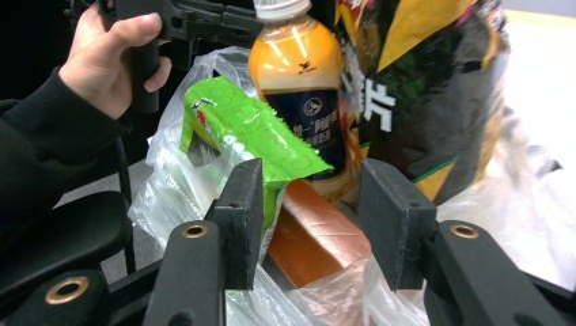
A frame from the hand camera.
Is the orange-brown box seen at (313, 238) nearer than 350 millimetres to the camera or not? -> Yes.
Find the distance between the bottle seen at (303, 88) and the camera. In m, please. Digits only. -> 0.174
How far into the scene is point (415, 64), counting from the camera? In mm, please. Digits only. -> 115
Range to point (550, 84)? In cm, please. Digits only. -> 29.4
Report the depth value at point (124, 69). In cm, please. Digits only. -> 25.3
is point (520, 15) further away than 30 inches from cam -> No.
